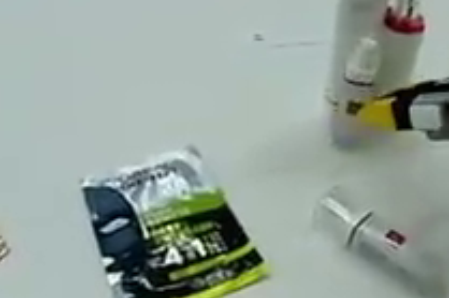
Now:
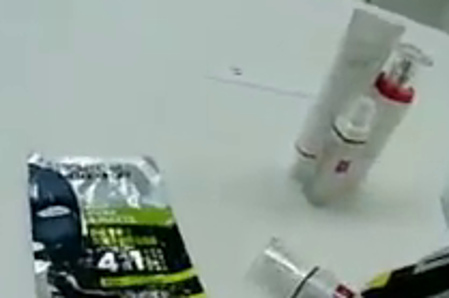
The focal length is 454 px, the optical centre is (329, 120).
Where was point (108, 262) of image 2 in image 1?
[173, 257]
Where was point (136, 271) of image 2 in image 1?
[200, 258]
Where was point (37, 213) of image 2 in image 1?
[100, 231]
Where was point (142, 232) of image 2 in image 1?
[198, 220]
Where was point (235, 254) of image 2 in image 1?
[291, 214]
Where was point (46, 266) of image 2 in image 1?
[119, 277]
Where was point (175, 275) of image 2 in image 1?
[235, 252]
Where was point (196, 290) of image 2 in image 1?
[257, 261]
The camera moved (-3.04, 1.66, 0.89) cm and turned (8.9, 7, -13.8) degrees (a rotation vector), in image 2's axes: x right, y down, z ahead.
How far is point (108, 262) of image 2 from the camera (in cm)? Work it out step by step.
Match in image 1: (173, 257)
Lens distortion: too large to triangulate
Estimated depth ≈ 27.9 cm
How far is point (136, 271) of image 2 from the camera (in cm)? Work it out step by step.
Match in image 1: (200, 258)
Lens distortion: too large to triangulate
Estimated depth ≈ 28.4 cm
